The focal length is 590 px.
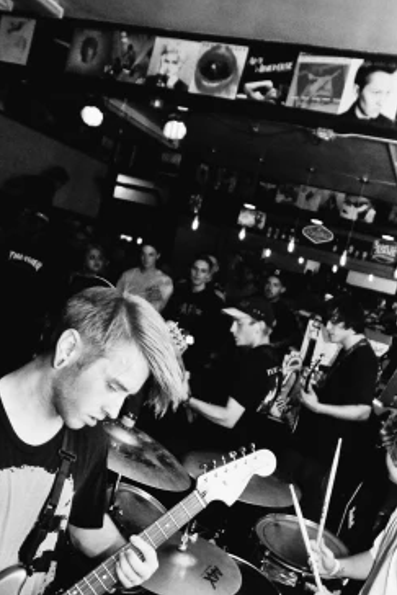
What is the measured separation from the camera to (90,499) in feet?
6.75

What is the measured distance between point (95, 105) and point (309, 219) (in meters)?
3.39

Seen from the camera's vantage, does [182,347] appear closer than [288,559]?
No

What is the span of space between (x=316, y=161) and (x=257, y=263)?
9.82 ft

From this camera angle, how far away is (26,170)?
1049 cm

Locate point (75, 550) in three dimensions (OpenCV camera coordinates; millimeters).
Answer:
(-465, 966, 2190)

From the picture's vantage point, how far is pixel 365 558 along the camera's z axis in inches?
114

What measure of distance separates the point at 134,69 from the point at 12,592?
13.7 feet

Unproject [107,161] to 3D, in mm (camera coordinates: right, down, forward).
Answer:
(-1764, -2595, 11848)

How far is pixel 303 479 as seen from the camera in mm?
4687

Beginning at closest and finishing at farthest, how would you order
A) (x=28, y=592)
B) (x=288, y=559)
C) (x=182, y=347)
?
(x=28, y=592), (x=288, y=559), (x=182, y=347)

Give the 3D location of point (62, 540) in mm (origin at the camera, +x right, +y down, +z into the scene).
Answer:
(-483, 872, 2060)

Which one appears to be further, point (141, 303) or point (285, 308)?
point (285, 308)

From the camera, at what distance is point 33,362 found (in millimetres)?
1891

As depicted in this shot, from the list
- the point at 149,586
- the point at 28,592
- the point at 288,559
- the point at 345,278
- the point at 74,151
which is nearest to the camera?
the point at 28,592

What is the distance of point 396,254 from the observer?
838 cm

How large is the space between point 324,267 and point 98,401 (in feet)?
26.8

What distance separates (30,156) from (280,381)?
7067 millimetres

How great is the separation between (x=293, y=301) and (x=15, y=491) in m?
8.64

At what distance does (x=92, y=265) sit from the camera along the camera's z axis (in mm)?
7174

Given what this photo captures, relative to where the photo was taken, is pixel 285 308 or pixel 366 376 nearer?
pixel 366 376

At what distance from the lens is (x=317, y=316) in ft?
27.9

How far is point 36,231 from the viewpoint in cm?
711
